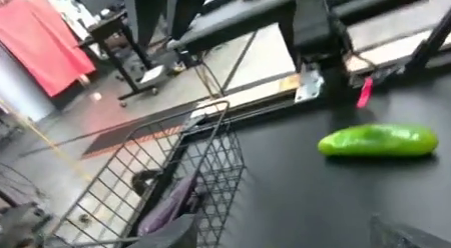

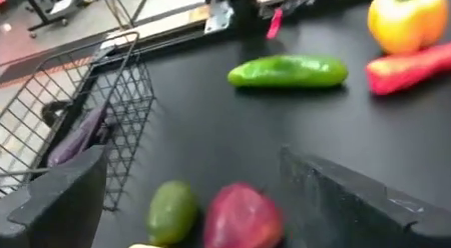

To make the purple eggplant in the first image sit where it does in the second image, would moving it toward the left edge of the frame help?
Yes

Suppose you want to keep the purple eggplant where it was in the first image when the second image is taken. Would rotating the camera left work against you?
No

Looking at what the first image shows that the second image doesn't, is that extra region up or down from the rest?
Up

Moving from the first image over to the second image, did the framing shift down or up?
Down

